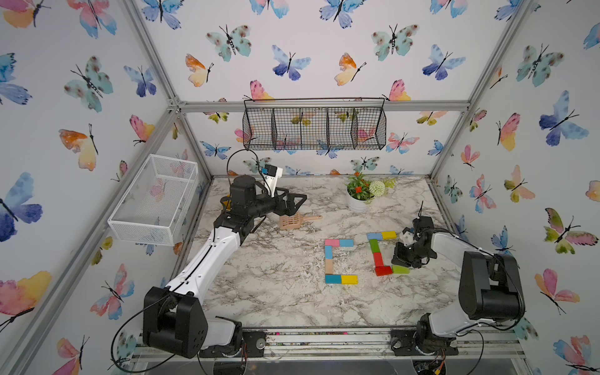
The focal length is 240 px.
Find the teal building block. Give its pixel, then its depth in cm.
(332, 278), 89.0 cm
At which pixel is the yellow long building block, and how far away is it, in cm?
(392, 234), 99.5 cm
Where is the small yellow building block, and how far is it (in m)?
(345, 279), 0.882 m
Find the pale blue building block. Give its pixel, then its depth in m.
(371, 236), 1.004 m
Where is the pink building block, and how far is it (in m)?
(334, 243), 0.979 m
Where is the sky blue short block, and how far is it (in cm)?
(343, 243), 98.4 cm
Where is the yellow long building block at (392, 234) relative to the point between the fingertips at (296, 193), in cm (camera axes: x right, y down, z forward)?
39.0, 16.9, 22.2
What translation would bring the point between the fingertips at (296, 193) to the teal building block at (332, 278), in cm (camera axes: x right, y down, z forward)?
12.7, 32.0, 11.7
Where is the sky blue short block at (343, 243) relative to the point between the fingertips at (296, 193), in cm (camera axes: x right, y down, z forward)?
18.3, 20.3, 21.1
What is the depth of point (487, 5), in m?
0.728
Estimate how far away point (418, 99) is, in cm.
95.3
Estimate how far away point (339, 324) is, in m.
0.800
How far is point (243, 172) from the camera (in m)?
1.262
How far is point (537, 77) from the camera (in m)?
0.696
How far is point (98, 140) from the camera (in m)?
0.635
